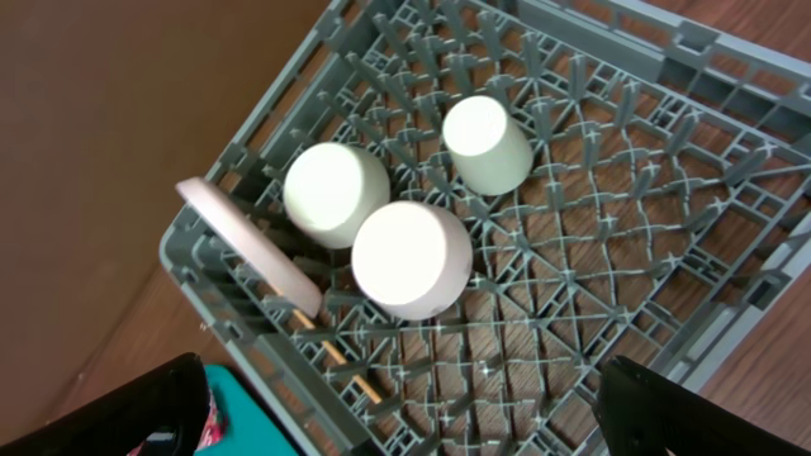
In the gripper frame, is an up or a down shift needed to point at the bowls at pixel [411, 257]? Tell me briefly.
You'd move down.
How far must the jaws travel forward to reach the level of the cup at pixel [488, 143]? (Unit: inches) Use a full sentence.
Measured along the approach axis, the fingertips are short of the cup at pixel [488, 143] by 10.8 in.
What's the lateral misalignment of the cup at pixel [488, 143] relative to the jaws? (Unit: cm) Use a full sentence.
The horizontal offset in the image from the tool tip to the cup at pixel [488, 143] is 7.1 cm to the right.
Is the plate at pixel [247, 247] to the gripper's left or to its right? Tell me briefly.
The plate at pixel [247, 247] lies to the gripper's left.
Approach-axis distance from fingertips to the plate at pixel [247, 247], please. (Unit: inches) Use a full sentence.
Along the gripper's pointing direction, the plate at pixel [247, 247] lies ahead of the fingertips by 8.5 in.
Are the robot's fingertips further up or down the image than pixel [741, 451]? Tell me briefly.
In the image, the robot's fingertips appear further up.
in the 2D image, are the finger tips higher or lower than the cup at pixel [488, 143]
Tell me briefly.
The finger tips are lower in the 2D image.
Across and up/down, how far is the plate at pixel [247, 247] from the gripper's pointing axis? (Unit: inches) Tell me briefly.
Move 4.9 in to the left and 3.1 in down.
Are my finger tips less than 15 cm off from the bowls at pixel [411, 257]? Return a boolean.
false
